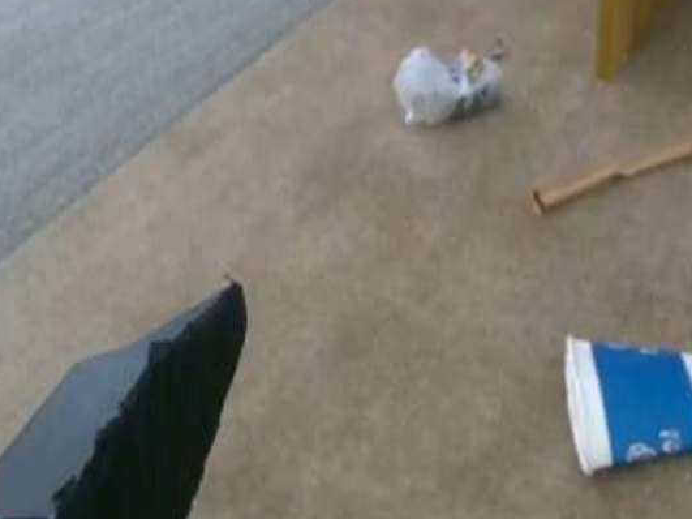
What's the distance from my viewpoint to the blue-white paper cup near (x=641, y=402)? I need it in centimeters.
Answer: 46.7 cm
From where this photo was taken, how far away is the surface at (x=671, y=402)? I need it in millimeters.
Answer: 463 mm
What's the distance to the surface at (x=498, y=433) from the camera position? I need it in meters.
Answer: 0.510 m
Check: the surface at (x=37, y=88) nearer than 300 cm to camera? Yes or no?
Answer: Yes
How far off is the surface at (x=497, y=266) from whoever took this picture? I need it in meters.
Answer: 0.647 m
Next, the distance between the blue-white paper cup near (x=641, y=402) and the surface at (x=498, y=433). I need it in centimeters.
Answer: 11.9 cm
